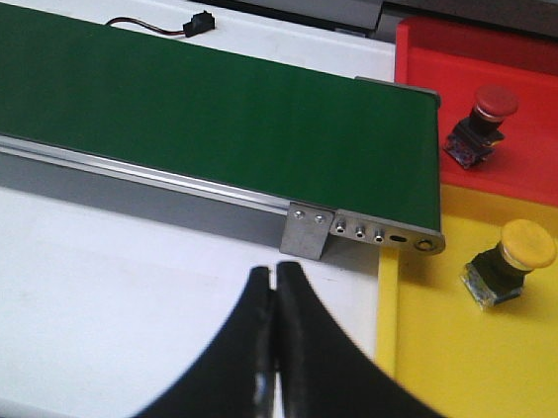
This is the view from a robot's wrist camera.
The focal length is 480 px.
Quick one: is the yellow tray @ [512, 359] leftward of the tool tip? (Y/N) N.
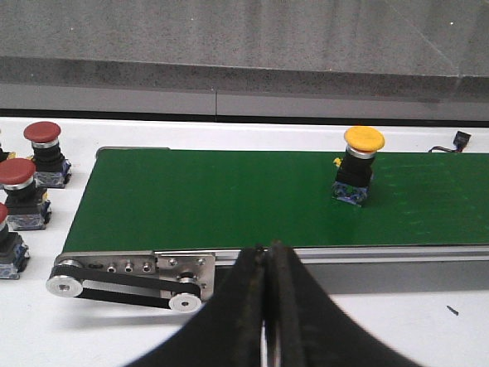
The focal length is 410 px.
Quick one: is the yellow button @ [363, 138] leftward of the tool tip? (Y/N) N.
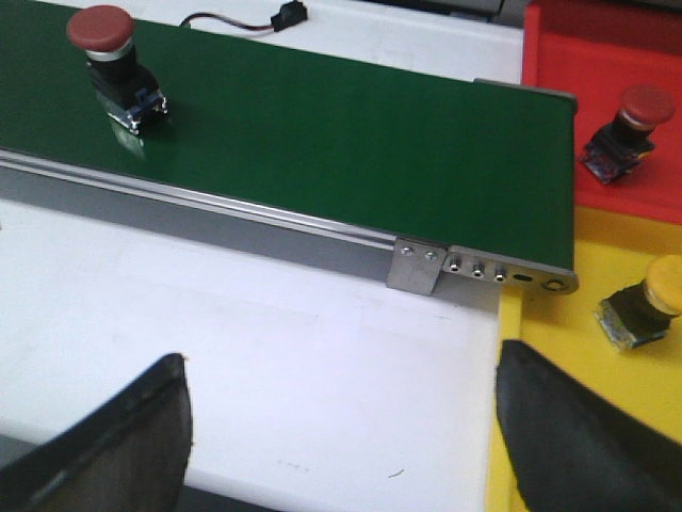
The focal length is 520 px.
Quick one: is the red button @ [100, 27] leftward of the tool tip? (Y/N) Y.
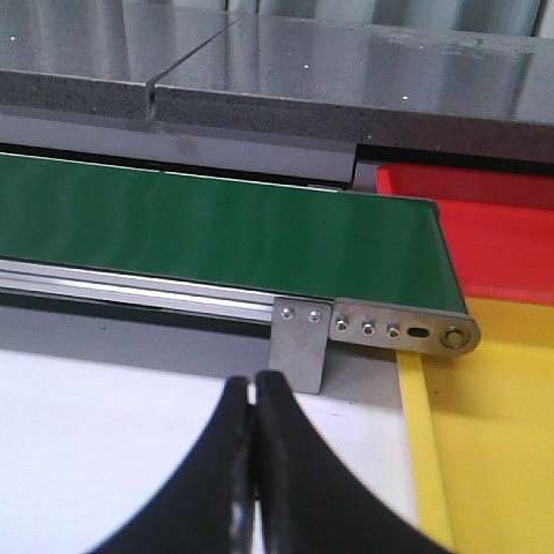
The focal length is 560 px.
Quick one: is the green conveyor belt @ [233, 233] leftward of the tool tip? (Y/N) Y.
